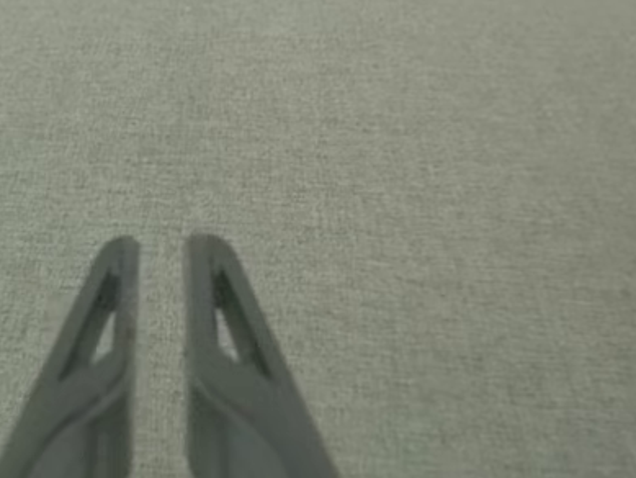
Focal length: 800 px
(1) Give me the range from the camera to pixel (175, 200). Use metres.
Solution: Roughly 0.236 metres.
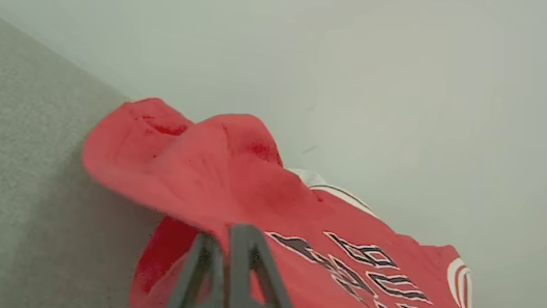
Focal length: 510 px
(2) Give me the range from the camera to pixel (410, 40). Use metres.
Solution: Roughly 0.537 metres.
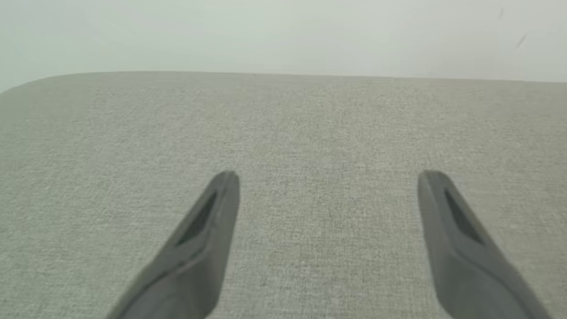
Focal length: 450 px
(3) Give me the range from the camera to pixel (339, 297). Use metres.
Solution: Roughly 0.213 metres.
